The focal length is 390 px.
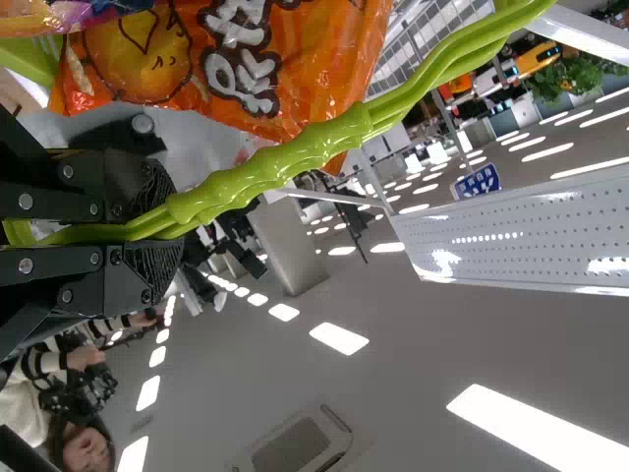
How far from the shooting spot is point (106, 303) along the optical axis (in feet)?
0.450

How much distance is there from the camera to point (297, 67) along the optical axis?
0.247 meters

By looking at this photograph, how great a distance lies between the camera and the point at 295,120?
263 millimetres

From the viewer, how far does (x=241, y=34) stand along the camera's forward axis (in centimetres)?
25.4

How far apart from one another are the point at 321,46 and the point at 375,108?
4.71 inches

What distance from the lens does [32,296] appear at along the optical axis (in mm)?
117

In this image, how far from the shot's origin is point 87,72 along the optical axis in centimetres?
28.6

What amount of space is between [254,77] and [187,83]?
6.3cm

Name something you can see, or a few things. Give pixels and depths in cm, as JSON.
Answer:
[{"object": "handles", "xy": [284, 164], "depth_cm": 14.2}]

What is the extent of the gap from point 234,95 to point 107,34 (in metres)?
0.097

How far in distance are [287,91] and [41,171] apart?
167 mm

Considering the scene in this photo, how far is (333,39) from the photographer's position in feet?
0.782

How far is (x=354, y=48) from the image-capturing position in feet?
0.788

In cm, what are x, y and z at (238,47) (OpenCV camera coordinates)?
(-5.1, -12.4, 25.8)

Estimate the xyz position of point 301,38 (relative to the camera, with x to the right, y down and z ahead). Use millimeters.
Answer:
(-8, -121, 241)
